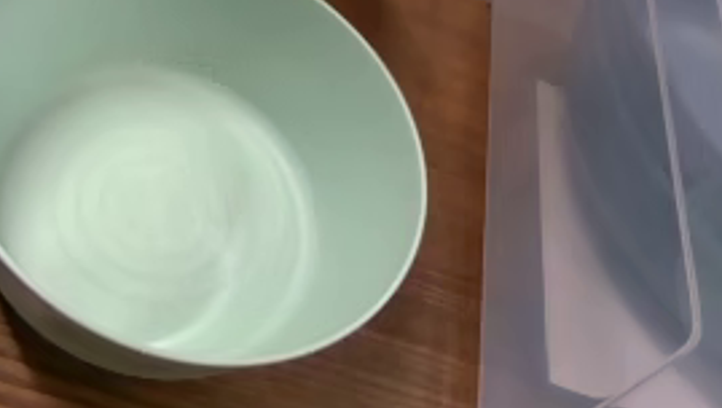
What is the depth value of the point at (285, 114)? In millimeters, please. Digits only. 261
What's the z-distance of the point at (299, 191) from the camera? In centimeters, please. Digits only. 25.8
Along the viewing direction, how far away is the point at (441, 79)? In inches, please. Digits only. 12.5
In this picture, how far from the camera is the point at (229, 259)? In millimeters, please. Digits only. 240
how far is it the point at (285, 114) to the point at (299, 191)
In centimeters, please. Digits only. 2.4
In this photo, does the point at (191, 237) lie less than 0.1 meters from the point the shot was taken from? Nope
